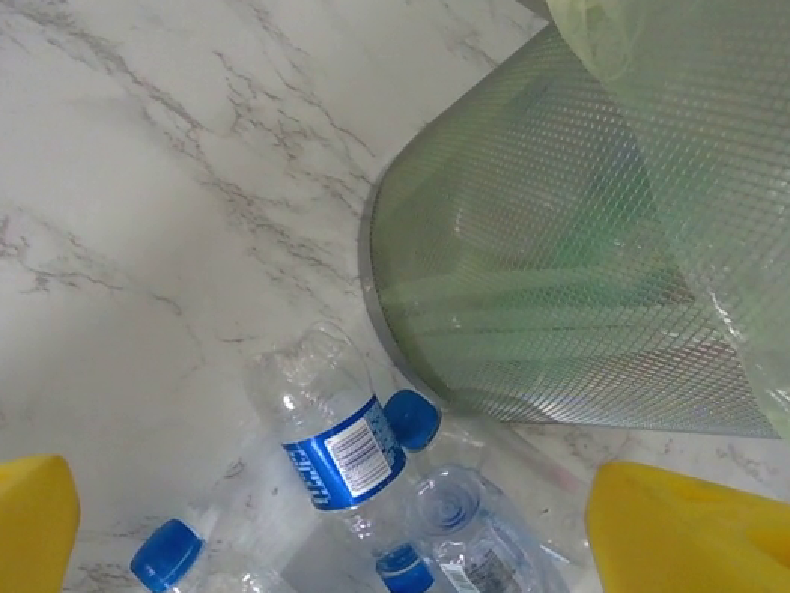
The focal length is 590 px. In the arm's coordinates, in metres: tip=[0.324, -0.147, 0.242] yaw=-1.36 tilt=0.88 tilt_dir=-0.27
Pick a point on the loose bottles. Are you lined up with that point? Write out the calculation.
Loose bottles: pixel (336, 444)
Where the gripper would land, going straight down: (108, 458)
Gap right in the picture ≈ 0.099 m
Gap up in the picture ≈ 0.008 m
Picture right, in the arm's axes = (cos(yaw), sin(yaw)) = (cos(-1.36), sin(-1.36)) = (0.209, -0.978)
Picture up, in the arm's axes = (-sin(yaw), cos(yaw)) = (0.978, 0.209)
Move = gap right · picture right + gap up · picture up = 0.099 · (0.209, -0.978) + 0.008 · (0.978, 0.209) = (0.029, -0.095) m
Goal = tip + move = (0.324, -0.147) + (0.029, -0.095) = (0.353, -0.242) m
Length of the move = √(0.029² + (-0.095)²) = 0.099 m
Lined up (within 0.02 m)? 0.099 ≥ 0.02, so no
